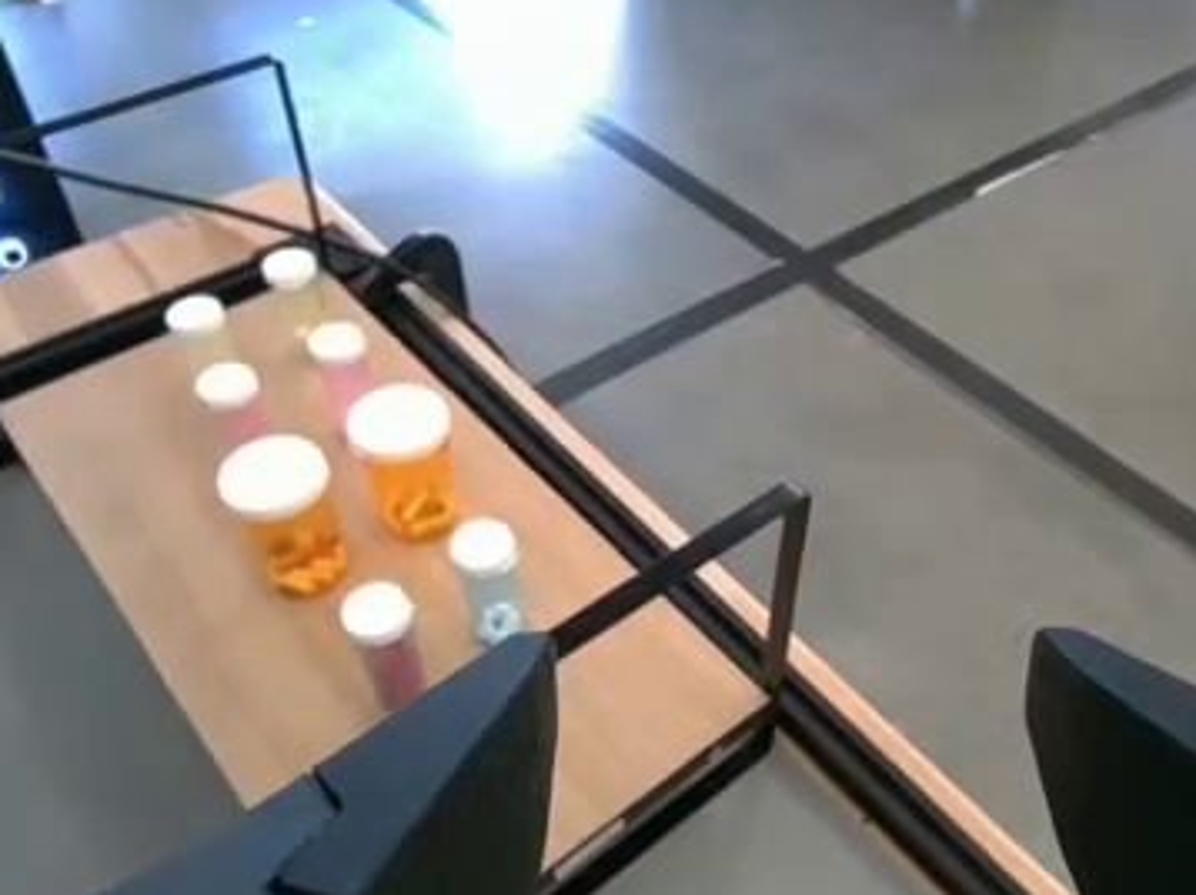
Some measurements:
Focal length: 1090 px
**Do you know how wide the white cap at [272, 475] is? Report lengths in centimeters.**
around 4.5cm

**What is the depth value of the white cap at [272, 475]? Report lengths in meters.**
around 0.461m

